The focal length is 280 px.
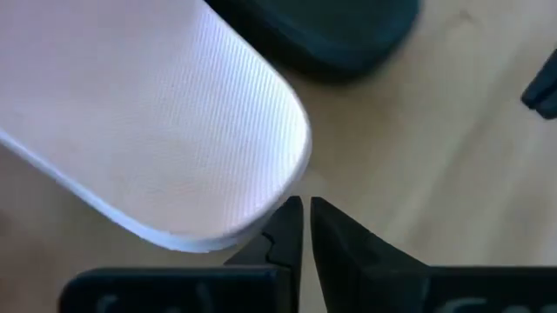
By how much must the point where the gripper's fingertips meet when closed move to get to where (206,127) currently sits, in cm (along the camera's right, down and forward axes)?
(-3.9, -3.1, 0.0)

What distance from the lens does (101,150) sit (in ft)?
0.335

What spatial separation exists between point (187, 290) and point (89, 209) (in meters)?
0.100

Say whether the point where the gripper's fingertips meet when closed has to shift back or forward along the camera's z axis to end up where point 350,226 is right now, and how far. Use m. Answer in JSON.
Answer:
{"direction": "back", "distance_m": 0.032}

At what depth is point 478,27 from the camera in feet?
0.673

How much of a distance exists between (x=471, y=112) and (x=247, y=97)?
15.4 cm

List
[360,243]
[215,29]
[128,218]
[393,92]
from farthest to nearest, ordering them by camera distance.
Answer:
[393,92]
[215,29]
[128,218]
[360,243]

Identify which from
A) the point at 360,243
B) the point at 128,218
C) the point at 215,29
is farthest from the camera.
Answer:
the point at 215,29

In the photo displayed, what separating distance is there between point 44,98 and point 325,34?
118mm

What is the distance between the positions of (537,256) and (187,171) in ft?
0.686

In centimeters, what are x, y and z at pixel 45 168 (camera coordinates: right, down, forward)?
(-8.3, 0.3, 9.8)

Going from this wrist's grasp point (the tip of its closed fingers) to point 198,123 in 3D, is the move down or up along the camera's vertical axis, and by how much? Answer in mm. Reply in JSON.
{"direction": "up", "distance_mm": 33}

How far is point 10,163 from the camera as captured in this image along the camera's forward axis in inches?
4.20

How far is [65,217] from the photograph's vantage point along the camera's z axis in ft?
0.353

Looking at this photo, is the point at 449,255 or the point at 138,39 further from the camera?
the point at 449,255

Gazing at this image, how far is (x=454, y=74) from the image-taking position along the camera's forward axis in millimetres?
186

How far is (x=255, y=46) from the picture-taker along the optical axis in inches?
5.76

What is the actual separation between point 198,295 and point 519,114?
0.243 metres

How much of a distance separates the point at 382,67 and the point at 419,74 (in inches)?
1.09

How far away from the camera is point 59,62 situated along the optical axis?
11.0 cm

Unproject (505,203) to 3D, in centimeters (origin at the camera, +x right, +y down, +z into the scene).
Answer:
(13.9, 2.7, 17.3)

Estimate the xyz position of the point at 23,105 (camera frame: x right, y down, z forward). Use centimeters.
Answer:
(-9.4, -2.0, 10.2)

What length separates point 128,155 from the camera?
10.3 centimetres

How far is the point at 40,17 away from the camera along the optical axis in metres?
0.113

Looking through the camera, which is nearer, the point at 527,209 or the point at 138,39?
the point at 138,39

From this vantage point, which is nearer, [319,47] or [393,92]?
[319,47]

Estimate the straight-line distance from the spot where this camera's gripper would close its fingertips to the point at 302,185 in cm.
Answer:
2.9
